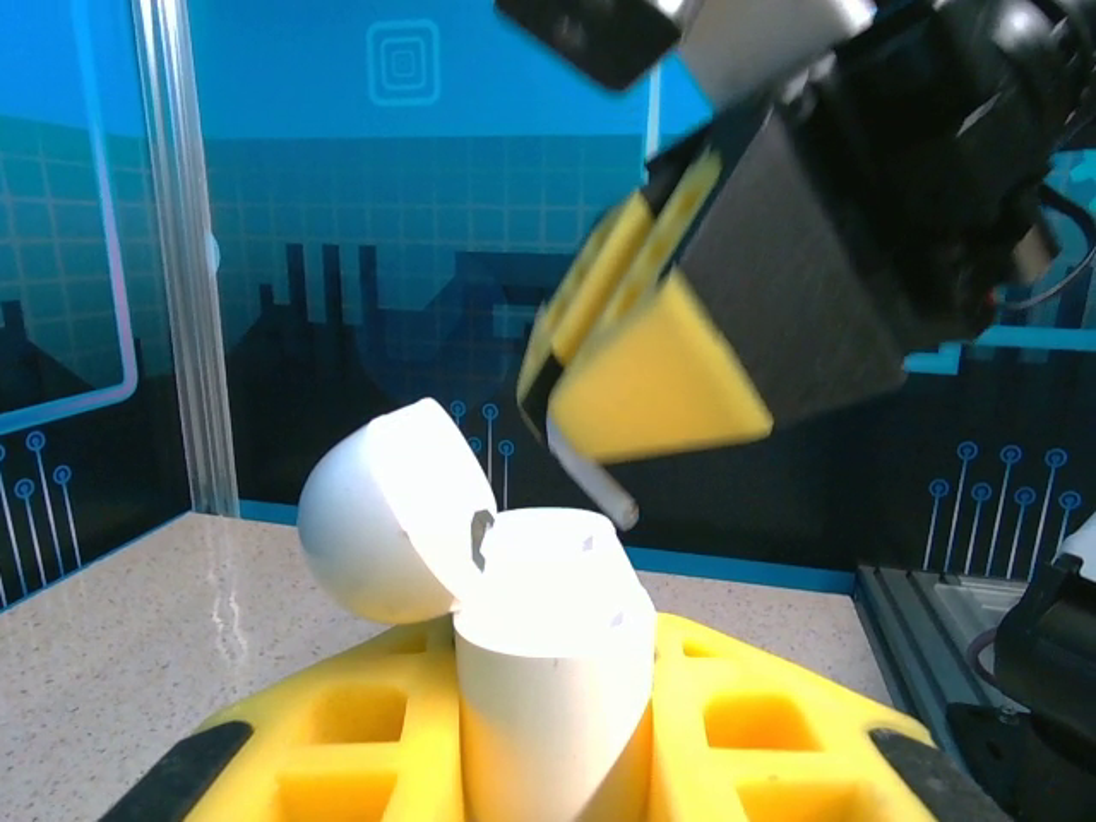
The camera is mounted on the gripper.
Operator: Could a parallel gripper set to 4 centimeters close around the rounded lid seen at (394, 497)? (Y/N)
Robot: Y
